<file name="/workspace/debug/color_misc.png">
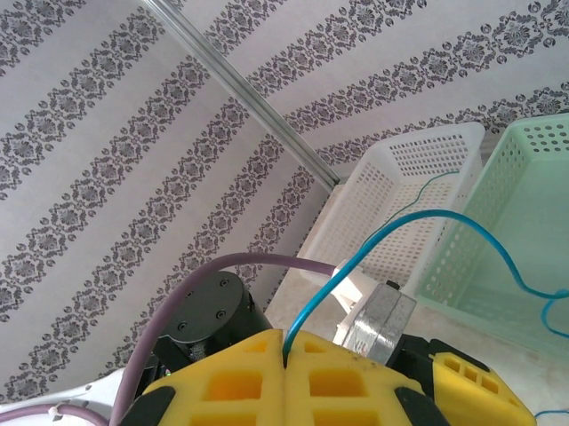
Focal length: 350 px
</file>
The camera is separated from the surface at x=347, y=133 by 850 mm.
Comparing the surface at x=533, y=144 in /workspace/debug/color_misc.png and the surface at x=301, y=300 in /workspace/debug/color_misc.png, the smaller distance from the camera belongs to the surface at x=533, y=144 in /workspace/debug/color_misc.png.
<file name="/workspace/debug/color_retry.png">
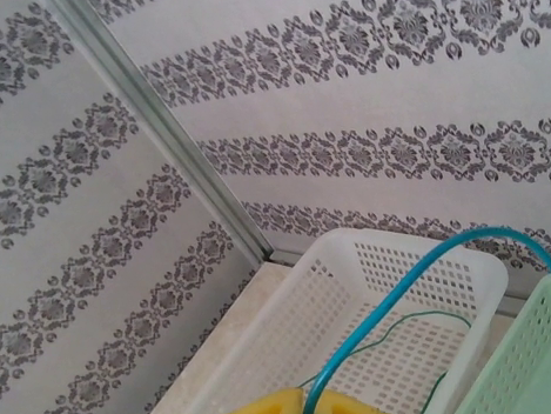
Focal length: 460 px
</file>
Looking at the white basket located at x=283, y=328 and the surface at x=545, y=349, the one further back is the white basket located at x=283, y=328.
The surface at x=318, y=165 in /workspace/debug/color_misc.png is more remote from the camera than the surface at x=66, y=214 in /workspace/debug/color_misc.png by 321 mm.
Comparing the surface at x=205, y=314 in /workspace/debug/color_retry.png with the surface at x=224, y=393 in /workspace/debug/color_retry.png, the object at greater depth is the surface at x=205, y=314 in /workspace/debug/color_retry.png.
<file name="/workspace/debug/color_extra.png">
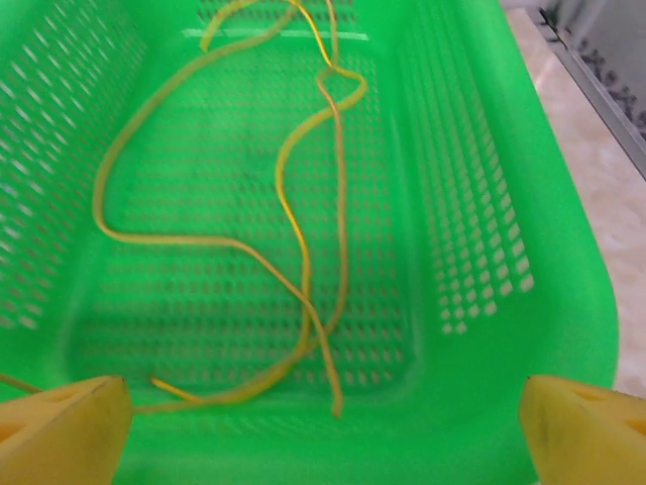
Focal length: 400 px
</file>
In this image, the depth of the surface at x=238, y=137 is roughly 283 mm.
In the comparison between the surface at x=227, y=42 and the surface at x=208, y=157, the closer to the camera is the surface at x=208, y=157.
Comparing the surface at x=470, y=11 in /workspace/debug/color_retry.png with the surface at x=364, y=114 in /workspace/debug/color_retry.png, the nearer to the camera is the surface at x=470, y=11 in /workspace/debug/color_retry.png.
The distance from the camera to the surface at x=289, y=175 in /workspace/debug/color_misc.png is 983 mm.
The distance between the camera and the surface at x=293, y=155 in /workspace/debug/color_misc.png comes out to 988 mm.
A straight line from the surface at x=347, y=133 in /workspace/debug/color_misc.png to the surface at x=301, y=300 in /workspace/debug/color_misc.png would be 412 mm long.
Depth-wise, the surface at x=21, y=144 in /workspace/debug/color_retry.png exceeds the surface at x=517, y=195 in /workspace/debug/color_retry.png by 187 mm.
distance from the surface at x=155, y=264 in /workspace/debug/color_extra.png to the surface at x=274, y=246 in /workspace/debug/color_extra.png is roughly 69 mm
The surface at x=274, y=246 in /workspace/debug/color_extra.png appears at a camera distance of 237 mm.
